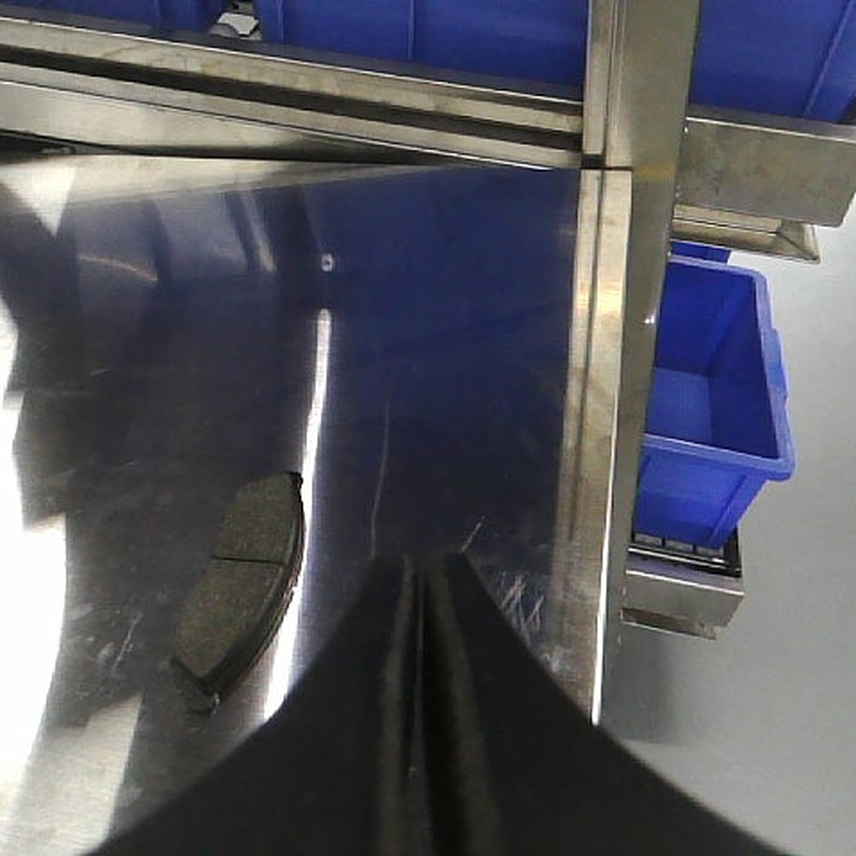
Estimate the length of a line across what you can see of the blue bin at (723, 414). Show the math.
Real size ≈ 36.6 cm
Endpoints: (706, 544), (742, 270)
Size in the image = √((742 - 706)² + (544 - 270)²) = 276 px
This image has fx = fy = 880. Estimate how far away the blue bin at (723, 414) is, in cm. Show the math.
Depth = focal length · real size / size in the image = 880 · 36.6 / 276 = 116.7 cm
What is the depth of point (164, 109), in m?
0.640
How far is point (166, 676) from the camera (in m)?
0.346
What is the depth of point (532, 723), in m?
0.077
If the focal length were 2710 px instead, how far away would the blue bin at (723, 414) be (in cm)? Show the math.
Depth = focal length · real size / size in the image = 2710 · 36.6 / 276 = 359.4 cm
